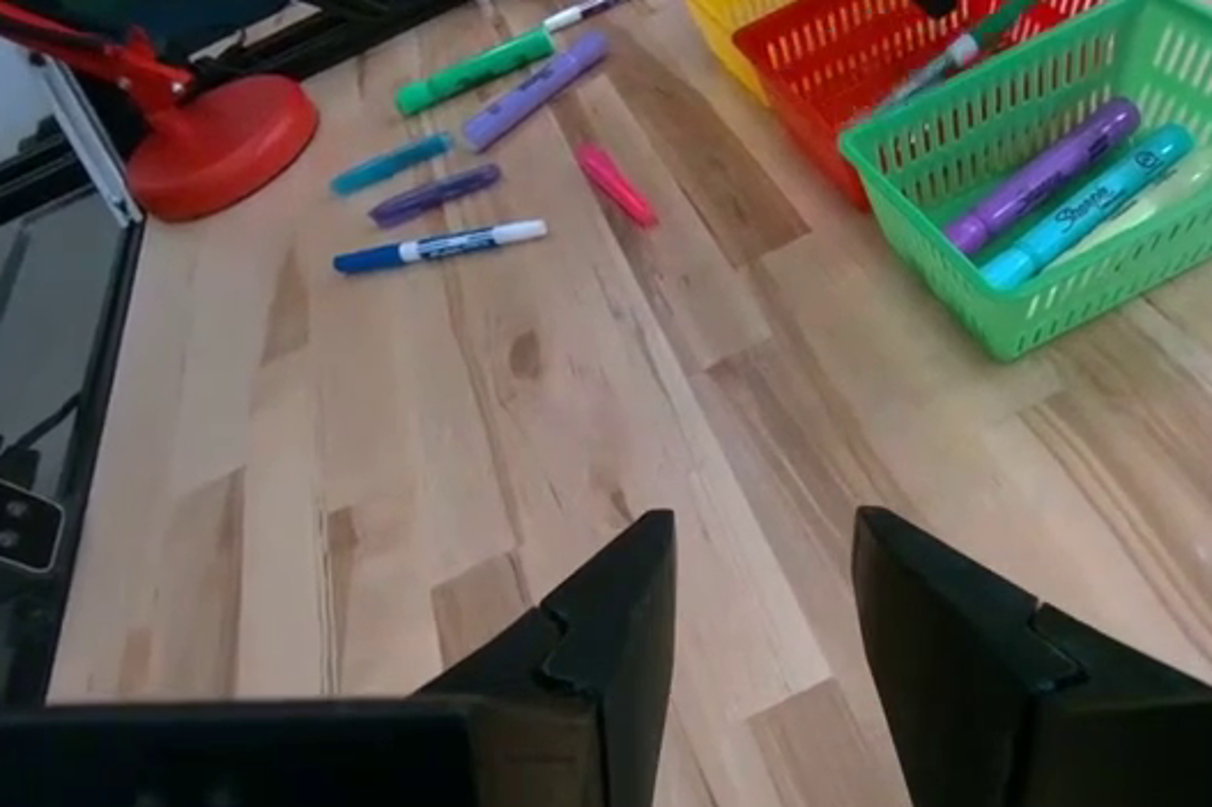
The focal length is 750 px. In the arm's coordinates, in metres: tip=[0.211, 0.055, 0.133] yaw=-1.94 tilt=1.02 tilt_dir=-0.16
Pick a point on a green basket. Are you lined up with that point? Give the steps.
Green basket: at (1155, 49)
Spot straight below the gripper: (890, 746)
Offset right in the picture ≈ 0.151 m
Offset up in the picture ≈ 0.256 m
Picture right, in the arm's axes = (cos(yaw), sin(yaw)) = (cos(-1.94), sin(-1.94)) = (-0.361, -0.933)
Picture up, in the arm's axes = (-sin(yaw), cos(yaw)) = (0.933, -0.361)
Move = offset right * picture right + offset up * picture up = 0.151 * (-0.361, -0.933) + 0.256 * (0.933, -0.361) = (0.184, -0.233) m
Goal = tip + move = (0.211, 0.055) + (0.184, -0.233) = (0.395, -0.178) m
Length of the move = sqrt(0.184^2 + (-0.233)^2) = 0.297 m
Lined up (within 0.02 m)? 0.297 >= 0.02, so no
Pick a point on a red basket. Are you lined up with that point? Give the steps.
Red basket: at (833, 49)
Spot straight below the gripper: (890, 746)
Offset right in the picture ≈ 0.022 m (measured in the arm's xy plane; from this camera angle, the point appears left of the landing spot)
Offset up in the picture ≈ 0.337 m
Picture right, in the arm's axes = (cos(yaw), sin(yaw)) = (cos(-1.94), sin(-1.94)) = (-0.361, -0.933)
Picture up, in the arm's axes = (-sin(yaw), cos(yaw)) = (0.933, -0.361)
Move = offset right * picture right + offset up * picture up = 0.022 * (-0.361, -0.933) + 0.337 * (0.933, -0.361) = (0.306, -0.142) m
Goal = tip + move = (0.211, 0.055) + (0.306, -0.142) = (0.517, -0.087) m
Length of the move = sqrt(0.306^2 + (-0.142)^2) = 0.337 m
Lined up (within 0.02 m)? 0.337 >= 0.02, so no
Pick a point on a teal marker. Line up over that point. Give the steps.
Teal marker: at (1093, 203)
Spot straight below the gripper: (890, 746)
Offset right in the picture ≈ 0.110 m
Offset up in the picture ≈ 0.194 m
Picture right, in the arm's axes = (cos(yaw), sin(yaw)) = (cos(-1.94), sin(-1.94)) = (-0.361, -0.933)
Picture up, in the arm's axes = (-sin(yaw), cos(yaw)) = (0.933, -0.361)
Move = offset right * picture right + offset up * picture up = 0.110 * (-0.361, -0.933) + 0.194 * (0.933, -0.361) = (0.141, -0.173) m
Goal = tip + move = (0.211, 0.055) + (0.141, -0.173) = (0.352, -0.118) m
Length of the move = sqrt(0.141^2 + (-0.173)^2) = 0.223 m
Already lined up (within 0.02 m)? 0.223 >= 0.02, so no
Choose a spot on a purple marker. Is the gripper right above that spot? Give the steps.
Purple marker: at (495, 120)
Spot straight below the gripper: (890, 746)
Offset right in the picture ≈ -0.196 m
Offset up in the picture ≈ 0.384 m
Picture right, in the arm's axes = (cos(yaw), sin(yaw)) = (cos(-1.94), sin(-1.94)) = (-0.361, -0.933)
Picture up, in the arm's axes = (-sin(yaw), cos(yaw)) = (0.933, -0.361)
Move = offset right * picture right + offset up * picture up = -0.196 * (-0.361, -0.933) + 0.384 * (0.933, -0.361) = (0.429, 0.044) m
Goal = tip + move = (0.211, 0.055) + (0.429, 0.044) = (0.640, 0.099) m
Length of the move = sqrt(0.429^2 + 0.044^2) = 0.431 m
Lined up (within 0.02 m)? 0.431 >= 0.02, so no
